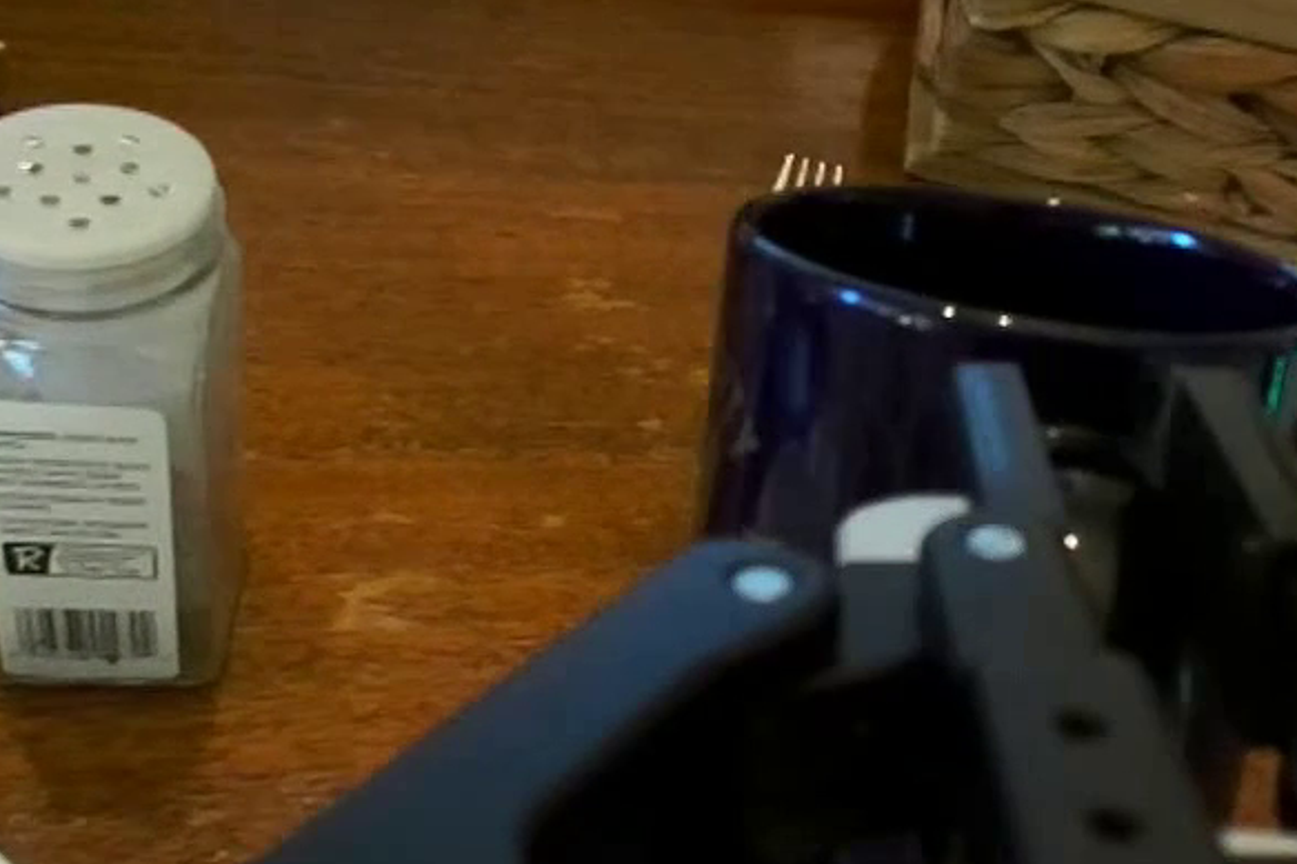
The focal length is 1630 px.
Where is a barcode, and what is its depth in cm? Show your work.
Location: (63, 634)
Endpoints: (16, 636), (158, 636)
Apparent size = 158 - 16 = 142 px
True size: about 2.4 cm
Distance from the camera = focal length * true size / apparent size = 1630 * 2.4 / 142 = 27.5 cm
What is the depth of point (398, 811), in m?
0.10
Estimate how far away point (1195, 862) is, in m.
0.09
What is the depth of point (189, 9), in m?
0.48
